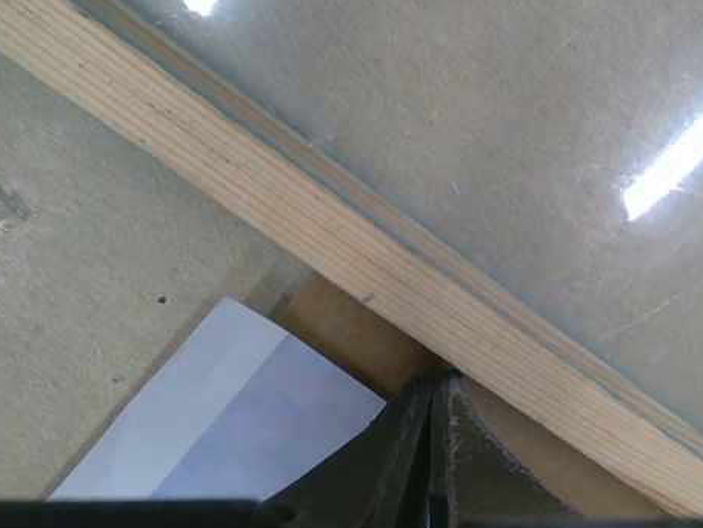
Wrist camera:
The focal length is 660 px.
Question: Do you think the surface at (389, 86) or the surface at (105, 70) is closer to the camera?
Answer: surface at (105, 70)

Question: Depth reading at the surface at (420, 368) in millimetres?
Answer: 152

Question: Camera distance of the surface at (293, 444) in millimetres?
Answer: 151

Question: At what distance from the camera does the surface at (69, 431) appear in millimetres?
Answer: 153

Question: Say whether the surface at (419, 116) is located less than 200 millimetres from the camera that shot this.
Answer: Yes.

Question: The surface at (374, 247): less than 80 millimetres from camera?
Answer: No.

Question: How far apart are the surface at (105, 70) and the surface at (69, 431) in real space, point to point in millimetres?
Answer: 78

